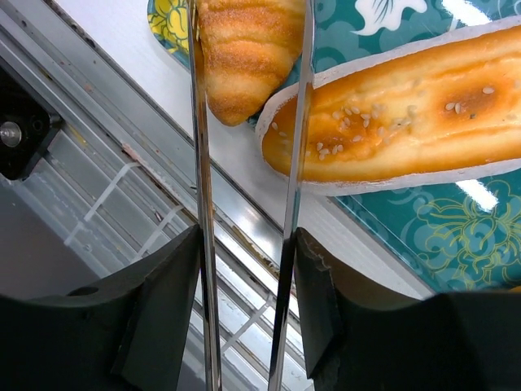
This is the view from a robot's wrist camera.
Centering the tool tip on the ridged roll calls for a sideways translation of 0.3 centimeters to the left.
The approach-axis offset between the TCP and the ridged roll is 8.1 centimeters.
The approach-axis offset between the TCP and the tray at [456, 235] is 2.8 centimeters.
Compared with the jaws, the tray is off to the right.
